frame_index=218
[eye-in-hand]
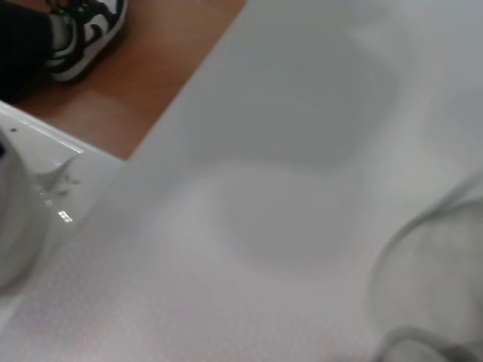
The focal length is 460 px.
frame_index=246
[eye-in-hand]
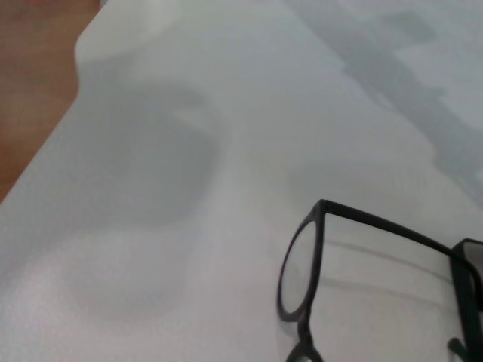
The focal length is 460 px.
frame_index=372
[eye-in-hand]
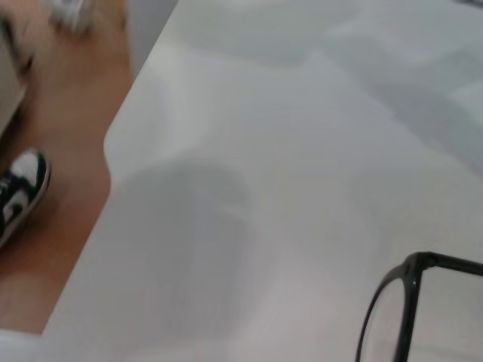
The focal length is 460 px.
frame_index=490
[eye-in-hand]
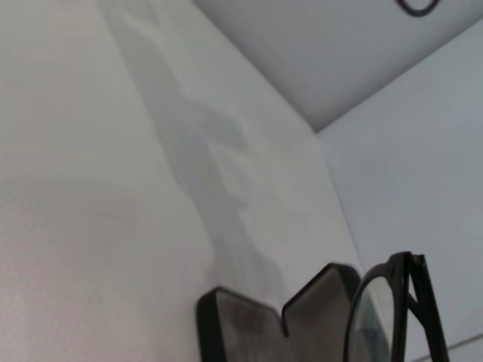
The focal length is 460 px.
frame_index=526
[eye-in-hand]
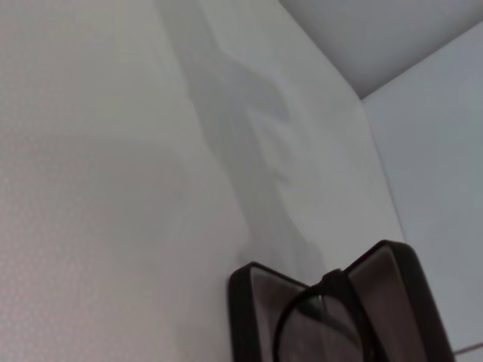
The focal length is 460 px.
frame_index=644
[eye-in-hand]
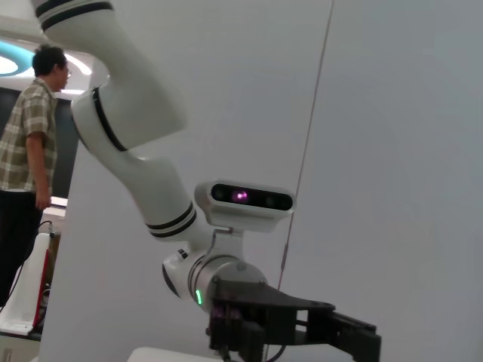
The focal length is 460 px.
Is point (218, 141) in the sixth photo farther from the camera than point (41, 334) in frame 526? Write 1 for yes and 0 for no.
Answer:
1
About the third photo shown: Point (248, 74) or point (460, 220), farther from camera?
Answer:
Point (248, 74)
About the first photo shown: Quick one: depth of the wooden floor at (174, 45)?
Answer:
124.1 cm
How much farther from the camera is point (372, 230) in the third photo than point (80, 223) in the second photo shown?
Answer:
9.2 cm
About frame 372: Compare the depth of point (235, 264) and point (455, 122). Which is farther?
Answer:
Point (455, 122)
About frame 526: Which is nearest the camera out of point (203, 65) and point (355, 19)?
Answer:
Point (203, 65)
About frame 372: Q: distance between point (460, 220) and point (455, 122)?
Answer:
11.3 cm
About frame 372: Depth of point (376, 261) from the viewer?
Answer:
34.1 cm
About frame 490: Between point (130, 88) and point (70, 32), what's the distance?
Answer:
6.0 cm
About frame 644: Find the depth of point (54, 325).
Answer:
74.3 cm
